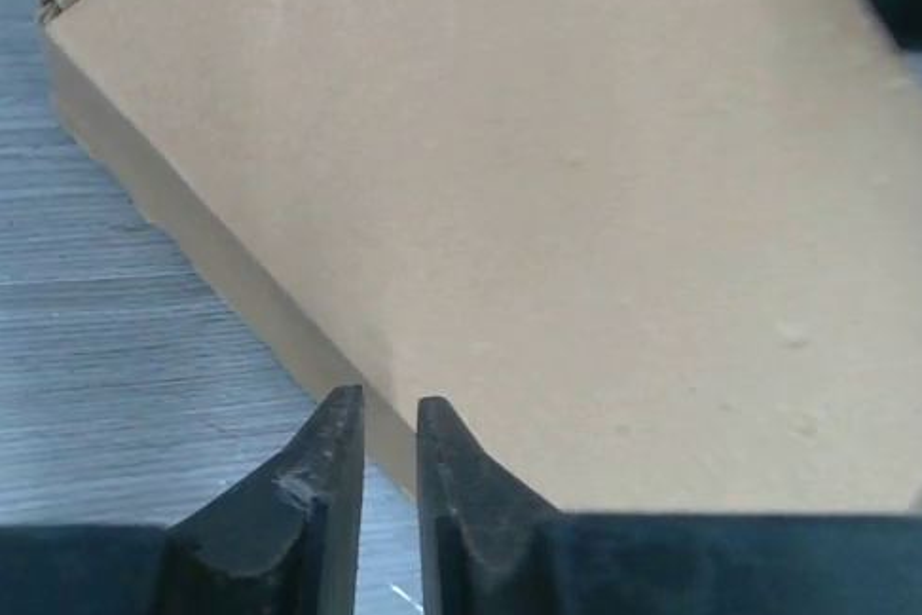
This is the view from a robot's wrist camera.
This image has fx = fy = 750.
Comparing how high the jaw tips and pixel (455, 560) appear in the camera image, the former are higher.
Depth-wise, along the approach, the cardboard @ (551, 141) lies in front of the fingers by 0.065 metres.
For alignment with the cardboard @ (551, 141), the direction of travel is right.
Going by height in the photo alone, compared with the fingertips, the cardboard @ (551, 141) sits higher.
